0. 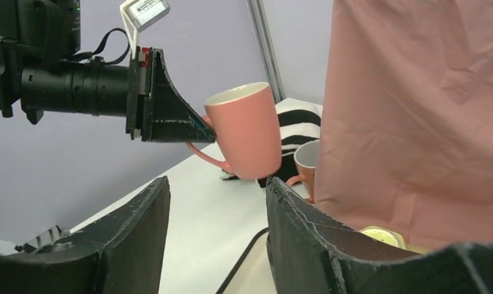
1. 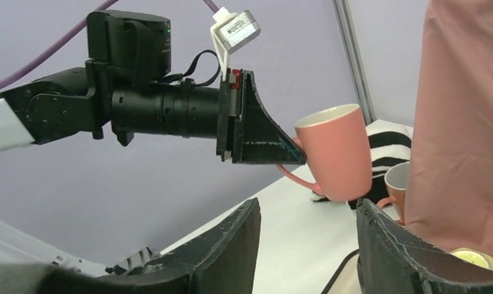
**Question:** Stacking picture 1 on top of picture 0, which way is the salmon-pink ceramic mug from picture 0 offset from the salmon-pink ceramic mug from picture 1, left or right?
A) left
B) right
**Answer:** A

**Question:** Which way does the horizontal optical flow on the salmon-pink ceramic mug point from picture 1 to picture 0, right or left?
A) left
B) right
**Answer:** A

